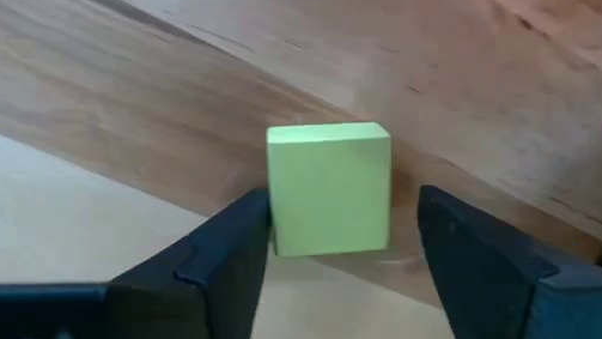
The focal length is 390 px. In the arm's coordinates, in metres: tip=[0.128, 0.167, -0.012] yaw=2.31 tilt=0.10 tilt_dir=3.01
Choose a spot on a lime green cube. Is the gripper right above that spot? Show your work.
Lime green cube: at (328, 187)
Spot straight below the gripper: (350, 202)
Gap right in the image: about -0.008 m
Gap up in the image: about 0.010 m
Image right, in the arm's axes = (cos(yaw), sin(yaw)) = (cos(2.31), sin(2.31)) = (-0.674, 0.739)
Image up, in the arm's axes = (-sin(yaw), cos(yaw)) = (-0.739, -0.674)
Move = gap right * image right + gap up * image up = -0.008 * (-0.674, 0.739) + 0.010 * (-0.739, -0.674) = (-0.002, -0.013) m
New position = tip + move = (0.128, 0.167) + (-0.002, -0.013) = (0.126, 0.154) m
Distance to move = sqrt((-0.002)^2 + (-0.013)^2) = 0.013 m
Lined up (within 0.02 m)? 0.013 < 0.02, so yes
